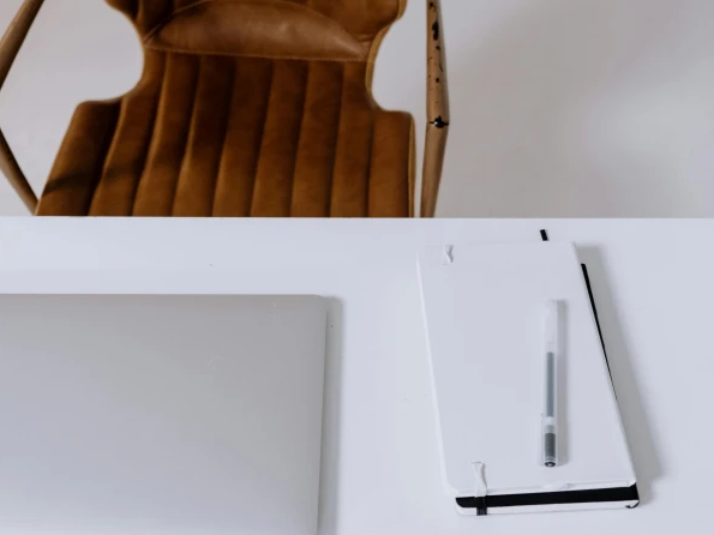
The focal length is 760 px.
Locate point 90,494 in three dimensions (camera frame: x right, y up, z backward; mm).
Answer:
(-223, -190, -648)

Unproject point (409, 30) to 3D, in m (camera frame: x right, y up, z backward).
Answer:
(0.14, 0.61, -1.94)

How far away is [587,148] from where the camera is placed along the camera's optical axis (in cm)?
177

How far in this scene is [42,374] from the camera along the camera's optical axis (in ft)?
2.35

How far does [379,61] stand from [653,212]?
749 mm

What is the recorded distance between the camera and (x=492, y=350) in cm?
72

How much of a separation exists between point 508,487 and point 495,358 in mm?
126

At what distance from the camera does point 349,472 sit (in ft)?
2.23

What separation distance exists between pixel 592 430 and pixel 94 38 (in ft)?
5.64

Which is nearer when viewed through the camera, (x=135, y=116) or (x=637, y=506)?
(x=637, y=506)

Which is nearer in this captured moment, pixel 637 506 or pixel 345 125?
pixel 637 506

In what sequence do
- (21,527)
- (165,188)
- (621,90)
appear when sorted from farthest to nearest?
(621,90) > (165,188) > (21,527)

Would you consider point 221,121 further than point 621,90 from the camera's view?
No

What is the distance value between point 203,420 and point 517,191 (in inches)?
47.2

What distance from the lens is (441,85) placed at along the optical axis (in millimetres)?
1046

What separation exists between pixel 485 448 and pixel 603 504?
11 cm

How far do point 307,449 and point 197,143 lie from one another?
2.30 ft

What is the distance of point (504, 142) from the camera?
1.79 meters

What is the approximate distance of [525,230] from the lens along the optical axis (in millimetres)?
833

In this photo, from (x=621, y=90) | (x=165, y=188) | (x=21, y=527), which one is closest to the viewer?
(x=21, y=527)

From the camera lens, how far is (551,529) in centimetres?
65

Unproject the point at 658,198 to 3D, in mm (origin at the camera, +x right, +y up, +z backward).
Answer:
(677, 155, -1693)

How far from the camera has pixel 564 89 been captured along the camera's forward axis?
186 cm
